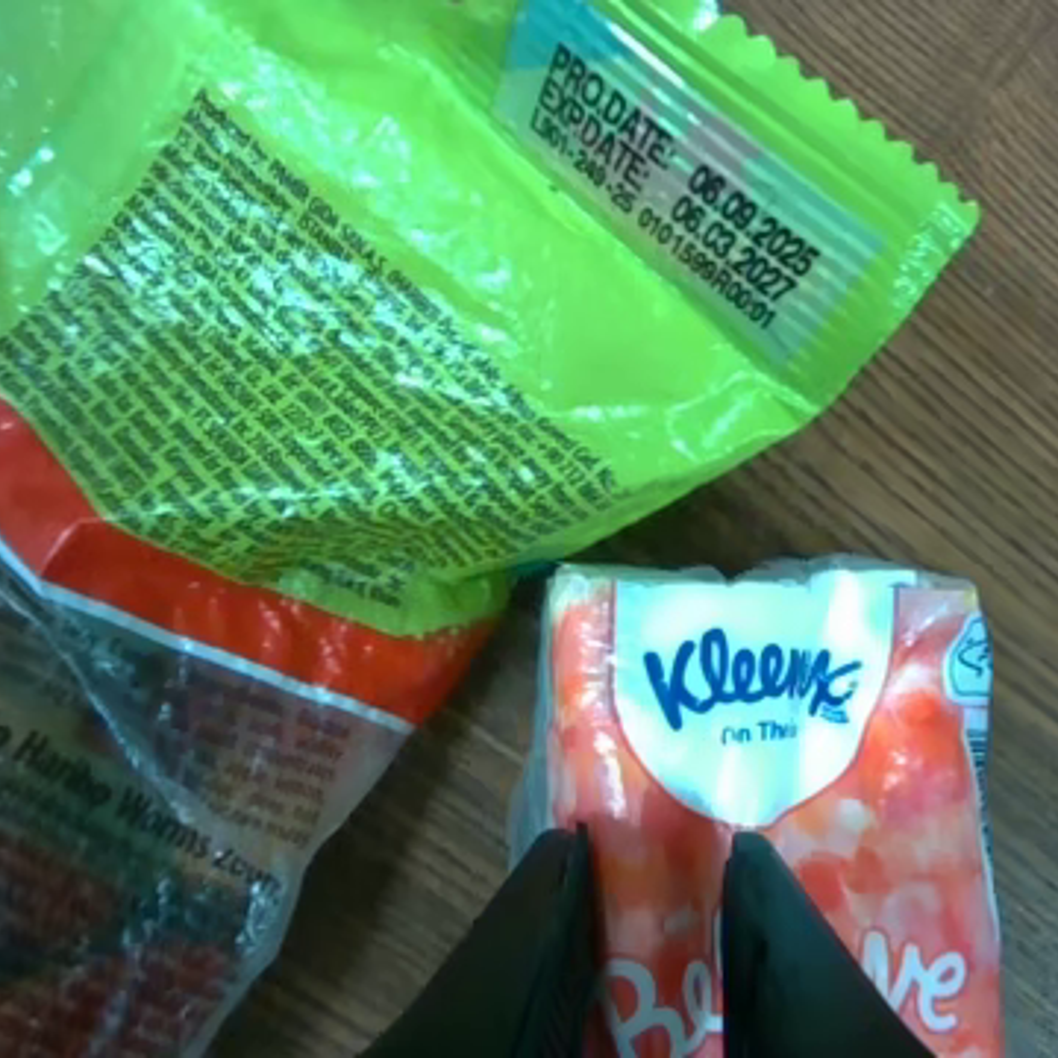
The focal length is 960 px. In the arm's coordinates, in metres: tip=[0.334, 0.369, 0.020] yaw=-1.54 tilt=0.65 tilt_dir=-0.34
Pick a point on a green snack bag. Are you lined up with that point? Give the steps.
Green snack bag: pixel (301, 295)
Where the gripper would land if lowered straight down: (653, 875)
Gap right in the picture ≈ -0.037 m
Gap up in the picture ≈ 0.057 m
Picture right, in the arm's axes = (cos(yaw), sin(yaw)) = (cos(-1.54), sin(-1.54)) = (0.031, -1.000)
Picture up, in the arm's axes = (-sin(yaw), cos(yaw)) = (1.000, 0.031)
Move = gap right × picture right + gap up × picture up = -0.037 × (0.031, -1.000) + 0.057 × (1.000, 0.031) = (0.056, 0.039) m
New position = tip + move = (0.334, 0.369) + (0.056, 0.039) = (0.390, 0.408) m
Distance to move = √(0.056² + 0.039²) = 0.068 m
Lined up (within 0.02 m)? 0.068 ≥ 0.02, so no
